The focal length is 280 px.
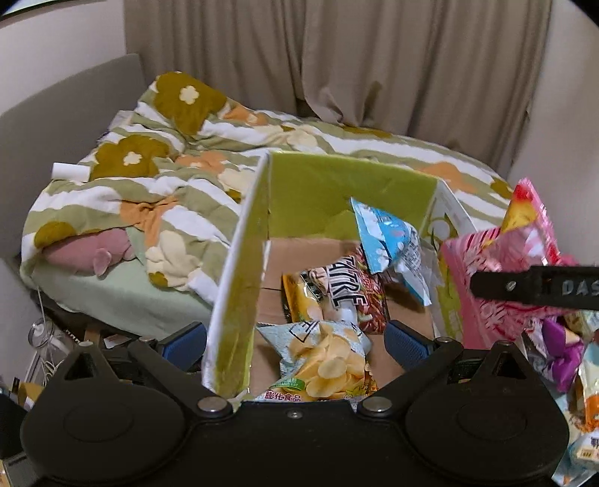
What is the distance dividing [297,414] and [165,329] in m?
0.653

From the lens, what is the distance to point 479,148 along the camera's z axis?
1.139 meters

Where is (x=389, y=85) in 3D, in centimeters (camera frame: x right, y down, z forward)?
(39.8, -76.6, 101.3)

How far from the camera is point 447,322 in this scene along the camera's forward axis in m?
0.278

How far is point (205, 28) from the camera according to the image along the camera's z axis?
2.984ft

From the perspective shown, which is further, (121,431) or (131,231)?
(131,231)

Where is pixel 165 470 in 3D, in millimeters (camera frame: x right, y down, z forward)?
(-25, 39, 37)

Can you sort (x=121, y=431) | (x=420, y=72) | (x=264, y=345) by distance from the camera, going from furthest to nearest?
(x=420, y=72)
(x=264, y=345)
(x=121, y=431)

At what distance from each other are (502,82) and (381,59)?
616 millimetres

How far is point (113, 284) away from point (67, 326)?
456 millimetres

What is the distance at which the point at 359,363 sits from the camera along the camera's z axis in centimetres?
20.2

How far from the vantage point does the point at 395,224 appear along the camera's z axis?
0.310m

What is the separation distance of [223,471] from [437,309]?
0.323 m

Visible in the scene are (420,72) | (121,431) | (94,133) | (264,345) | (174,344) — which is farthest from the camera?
(420,72)

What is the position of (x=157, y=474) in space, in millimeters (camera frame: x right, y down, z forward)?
(-27, 40, 36)

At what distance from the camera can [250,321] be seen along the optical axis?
10.63 inches

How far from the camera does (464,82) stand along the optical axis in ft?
3.048

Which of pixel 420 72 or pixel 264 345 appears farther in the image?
pixel 420 72

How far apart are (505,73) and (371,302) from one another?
1.391 m

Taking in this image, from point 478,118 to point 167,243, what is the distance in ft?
4.632

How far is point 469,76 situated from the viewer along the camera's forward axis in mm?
900

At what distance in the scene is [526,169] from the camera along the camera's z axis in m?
0.982

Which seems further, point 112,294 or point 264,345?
point 112,294
